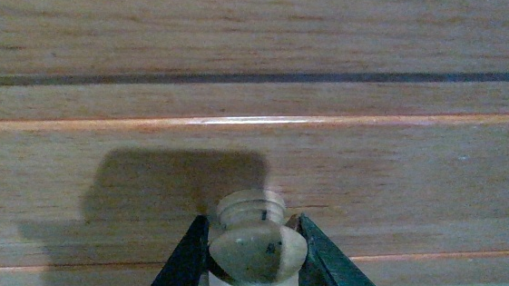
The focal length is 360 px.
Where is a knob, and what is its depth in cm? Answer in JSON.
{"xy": [257, 251], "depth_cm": 8.1}
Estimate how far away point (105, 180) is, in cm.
8.3
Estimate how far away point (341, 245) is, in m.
0.12
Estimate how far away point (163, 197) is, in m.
0.09
